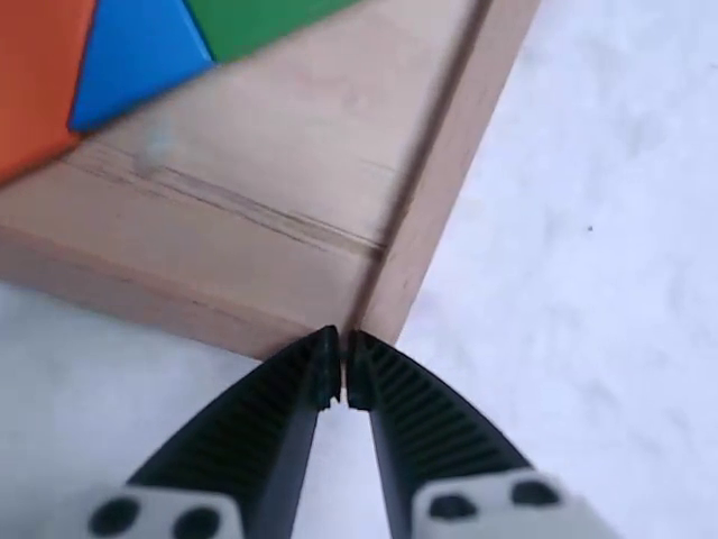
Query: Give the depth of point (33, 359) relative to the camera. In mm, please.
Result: 132 millimeters.
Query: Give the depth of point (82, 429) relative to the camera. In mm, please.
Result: 137 millimeters.
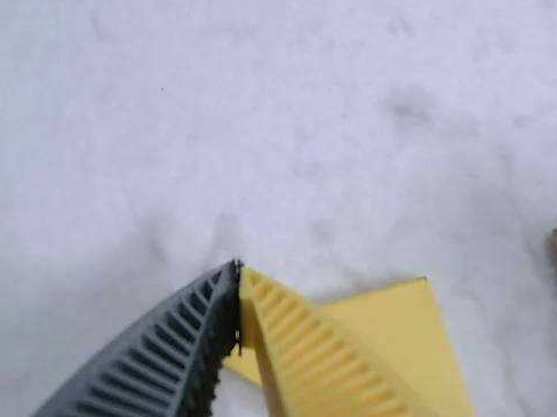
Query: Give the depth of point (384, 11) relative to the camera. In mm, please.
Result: 177 millimeters.
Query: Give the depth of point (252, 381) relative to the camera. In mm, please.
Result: 149 millimeters.
